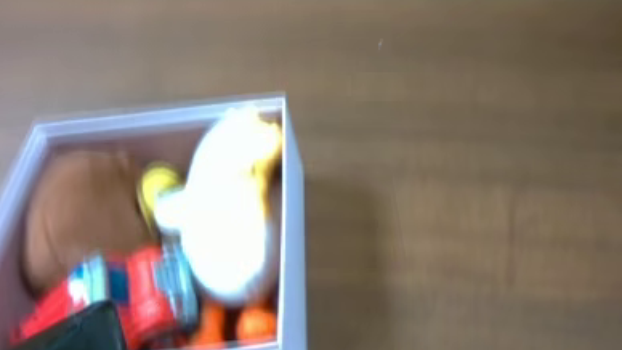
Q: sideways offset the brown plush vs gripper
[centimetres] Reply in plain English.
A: That's 20.1 cm left.
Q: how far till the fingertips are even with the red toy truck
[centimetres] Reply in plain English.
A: Around 18.0 cm to go.
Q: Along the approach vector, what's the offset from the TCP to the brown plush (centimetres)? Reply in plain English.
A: Approx. 21.8 cm.
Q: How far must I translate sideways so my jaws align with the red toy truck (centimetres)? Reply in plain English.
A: Close to 15.1 cm left.
